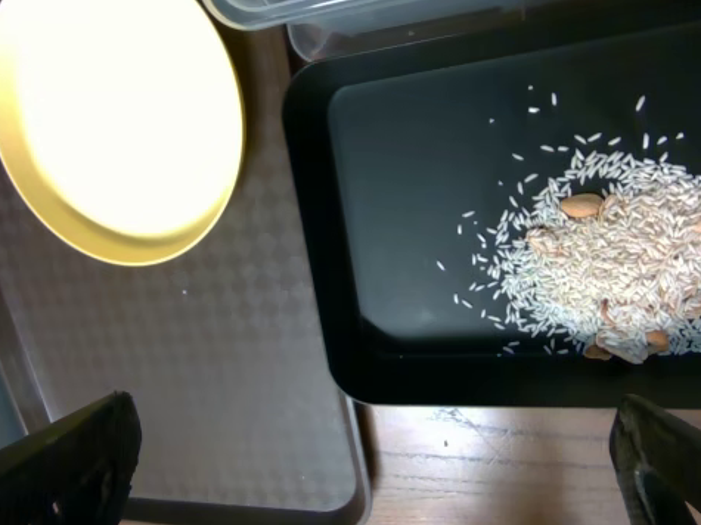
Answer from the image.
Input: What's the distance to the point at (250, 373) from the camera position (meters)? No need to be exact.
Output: It's about 0.34 m away.
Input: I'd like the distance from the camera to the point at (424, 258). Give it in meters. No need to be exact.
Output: 0.28 m from the camera.
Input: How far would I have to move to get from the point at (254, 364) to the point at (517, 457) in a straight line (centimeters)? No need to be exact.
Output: Looks like 19 cm.
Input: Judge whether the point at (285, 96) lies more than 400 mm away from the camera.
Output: no
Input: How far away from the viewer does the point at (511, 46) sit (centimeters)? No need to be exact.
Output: The depth is 23 cm.
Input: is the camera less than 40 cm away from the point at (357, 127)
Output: yes
